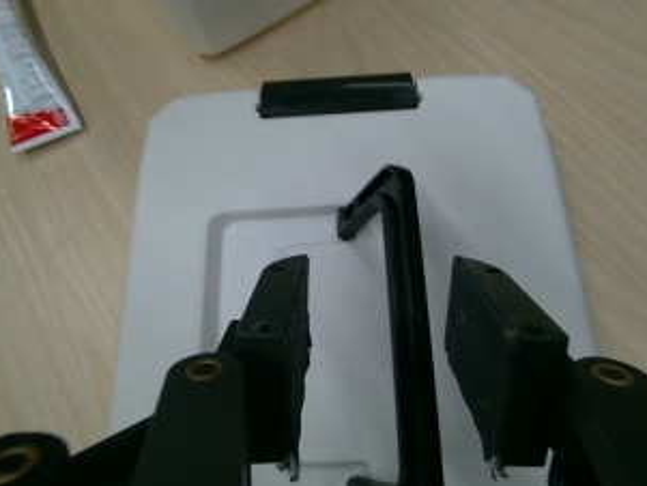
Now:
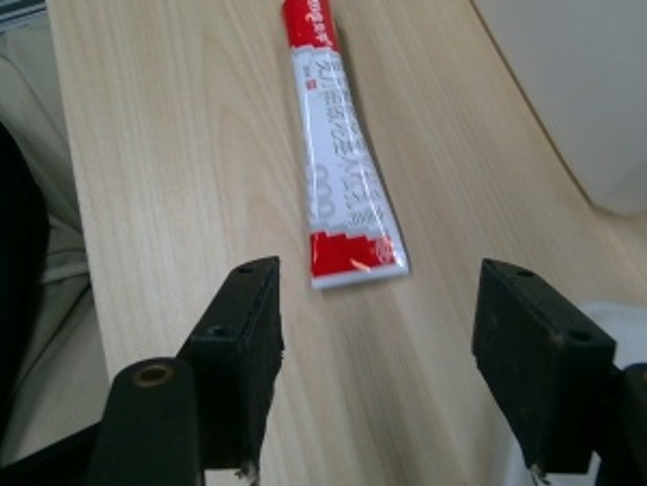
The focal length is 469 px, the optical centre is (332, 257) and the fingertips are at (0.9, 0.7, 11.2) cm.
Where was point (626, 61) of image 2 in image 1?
out of view
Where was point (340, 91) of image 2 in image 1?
[9, 23]
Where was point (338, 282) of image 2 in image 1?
[31, 145]
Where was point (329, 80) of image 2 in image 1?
out of view
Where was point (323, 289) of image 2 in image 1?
[23, 152]
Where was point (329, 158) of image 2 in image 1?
[8, 67]
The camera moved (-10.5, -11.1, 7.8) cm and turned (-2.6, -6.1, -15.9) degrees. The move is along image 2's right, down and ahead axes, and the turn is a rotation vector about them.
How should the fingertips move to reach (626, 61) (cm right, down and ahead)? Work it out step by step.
In image 1: out of view, so can't triangulate
Estimated depth ≈ 12.7 cm
Right of the camera ≈ 8.1 cm
Down from the camera ≈ -5.4 cm
Offset = (right, down, depth) - fingertips = (8.1, -5.4, 12.7) - (0.9, 0.7, 11.2) = (7.2, -6.1, 1.5) cm
Would the fingertips close on that exact spot? no
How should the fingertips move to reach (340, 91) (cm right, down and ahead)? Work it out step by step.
In image 1: (9, 23)
Lens distortion: small
Without the rotation = (9, 23) rotated by (2.6, 6.1, 15.9) degrees = (145, -61)
Disparity in x = 145 - 340 = -195 px
Pixels from centre = 145 - 332 = -187 px
Depth = (focal length × move right - pixels from centre × move ahead) / disparity = (469 × (-10.5) - (-187) × 7.8) / (-195) = (-4924.5 - (-1458.6)) / (-195) = -3465.9 / (-195) = 17.8 cm
Right of the camera = (x - centre x) × depth / focal length = (340 - 332) × 17.8 / 469 = 0.3 cm
Down from the camera = (y - centre y) × depth / focal length = (91 - 257) × 17.8 / 469 = -6.3 cm
Offset = (right, down, depth) - fingertips = (0.3, -6.3, 17.8) - (0.9, 0.7, 11.2) = (-0.6, -7.0, 6.6) cm
Would the fingertips close on that exact spot? no
